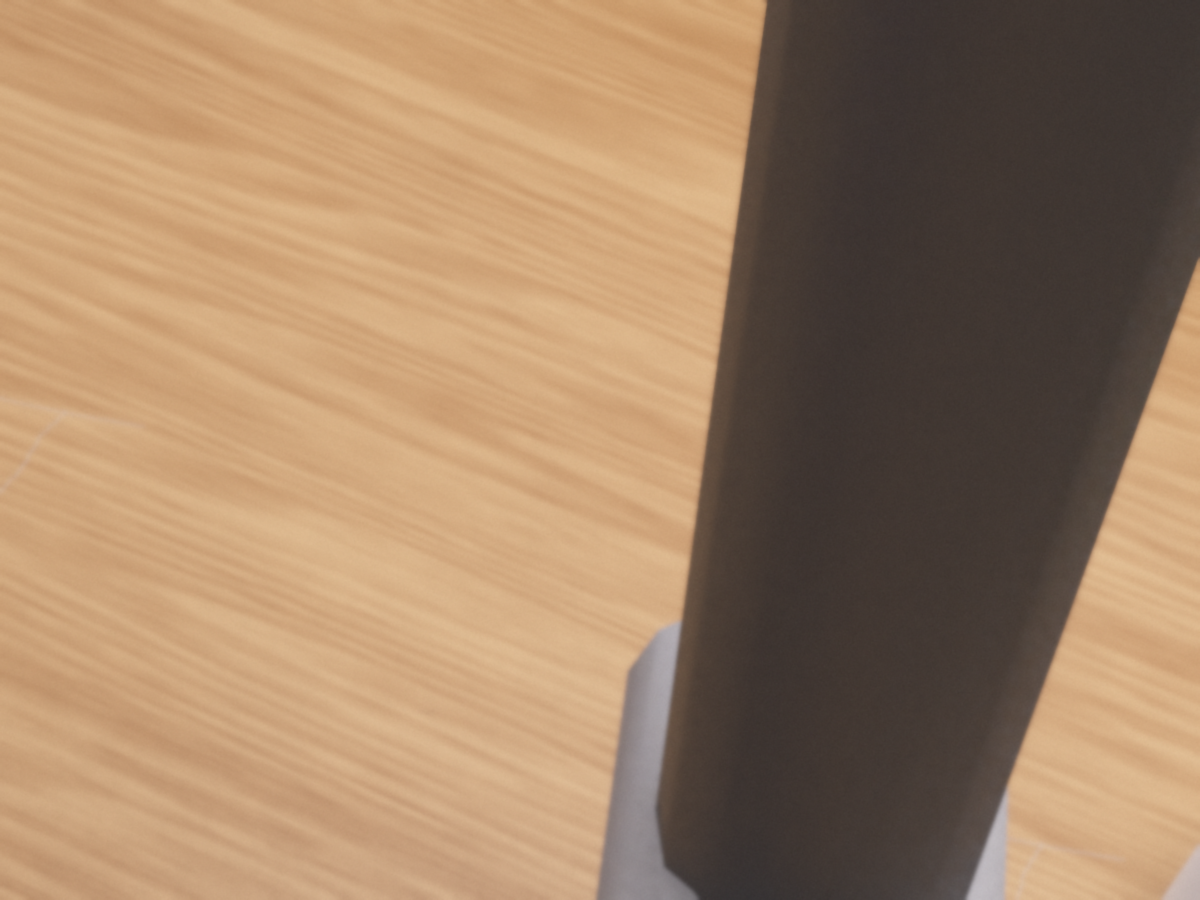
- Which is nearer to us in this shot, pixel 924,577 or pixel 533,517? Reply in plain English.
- Checking pixel 924,577 against pixel 533,517, the one with less depth is pixel 924,577.
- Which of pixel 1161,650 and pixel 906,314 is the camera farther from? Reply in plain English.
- Between pixel 1161,650 and pixel 906,314, the object deeper in the scene is pixel 1161,650.
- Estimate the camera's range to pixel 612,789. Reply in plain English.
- By my estimate, pixel 612,789 is 530 millimeters from the camera.
